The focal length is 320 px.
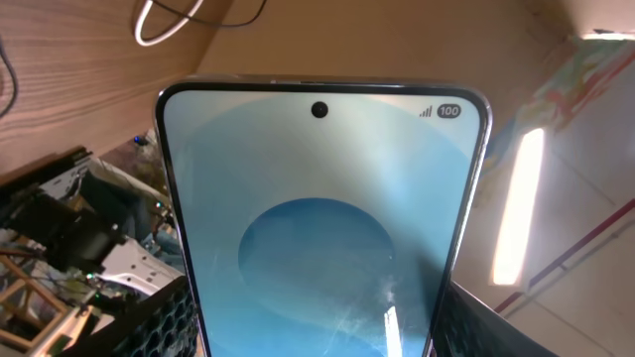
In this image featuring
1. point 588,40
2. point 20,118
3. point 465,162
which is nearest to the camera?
point 465,162

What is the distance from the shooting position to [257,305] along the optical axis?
92mm

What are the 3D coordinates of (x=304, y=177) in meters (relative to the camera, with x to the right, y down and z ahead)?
(-0.003, -0.001, 0.077)

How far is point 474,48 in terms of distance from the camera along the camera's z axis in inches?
31.95

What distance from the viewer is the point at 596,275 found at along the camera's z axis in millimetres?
2609

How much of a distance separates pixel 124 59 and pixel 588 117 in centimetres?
316.6

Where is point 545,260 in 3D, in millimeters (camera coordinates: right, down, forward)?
(1940, 686, 2717)

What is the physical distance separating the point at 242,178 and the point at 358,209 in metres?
0.029

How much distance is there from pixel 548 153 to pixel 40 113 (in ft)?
10.296

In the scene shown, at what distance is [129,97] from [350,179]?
0.662m

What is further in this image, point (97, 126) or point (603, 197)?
point (603, 197)

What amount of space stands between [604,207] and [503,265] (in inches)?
38.51

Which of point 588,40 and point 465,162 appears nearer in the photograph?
point 465,162

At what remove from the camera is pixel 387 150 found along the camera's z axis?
74mm

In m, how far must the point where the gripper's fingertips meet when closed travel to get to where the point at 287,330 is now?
0.014

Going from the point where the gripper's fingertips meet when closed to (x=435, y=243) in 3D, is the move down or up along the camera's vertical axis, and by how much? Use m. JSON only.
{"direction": "up", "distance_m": 0.017}

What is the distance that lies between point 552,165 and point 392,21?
2.539m

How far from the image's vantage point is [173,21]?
0.573 meters

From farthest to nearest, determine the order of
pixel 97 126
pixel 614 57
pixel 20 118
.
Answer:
1. pixel 614 57
2. pixel 97 126
3. pixel 20 118

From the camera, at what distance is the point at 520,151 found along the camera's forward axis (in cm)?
249.5

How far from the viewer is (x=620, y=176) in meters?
2.508

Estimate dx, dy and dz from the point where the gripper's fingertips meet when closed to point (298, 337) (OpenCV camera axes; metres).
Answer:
(-0.005, 0.014, 0.002)

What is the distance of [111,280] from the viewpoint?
44.6 centimetres

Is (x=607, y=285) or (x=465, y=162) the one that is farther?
(x=607, y=285)

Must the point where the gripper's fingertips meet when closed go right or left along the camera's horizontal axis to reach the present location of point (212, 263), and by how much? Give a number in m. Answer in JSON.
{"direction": "left", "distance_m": 0.027}

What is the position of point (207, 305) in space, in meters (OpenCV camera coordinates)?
(-0.032, 0.036, 0.093)

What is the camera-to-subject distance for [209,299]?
9.2cm
